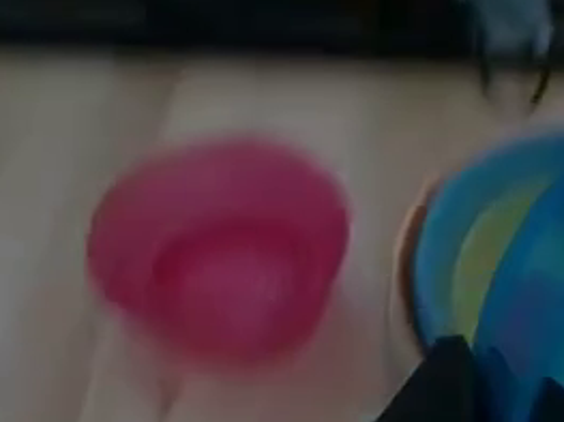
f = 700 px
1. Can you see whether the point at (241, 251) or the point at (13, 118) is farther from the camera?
point at (13, 118)
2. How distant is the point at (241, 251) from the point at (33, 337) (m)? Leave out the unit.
0.11
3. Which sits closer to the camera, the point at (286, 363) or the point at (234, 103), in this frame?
point at (286, 363)
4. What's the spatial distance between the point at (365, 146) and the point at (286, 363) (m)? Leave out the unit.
0.15
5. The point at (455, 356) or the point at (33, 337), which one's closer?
point at (455, 356)
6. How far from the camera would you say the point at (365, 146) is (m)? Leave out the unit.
0.43
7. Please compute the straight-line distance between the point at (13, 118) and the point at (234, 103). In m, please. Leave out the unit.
0.13
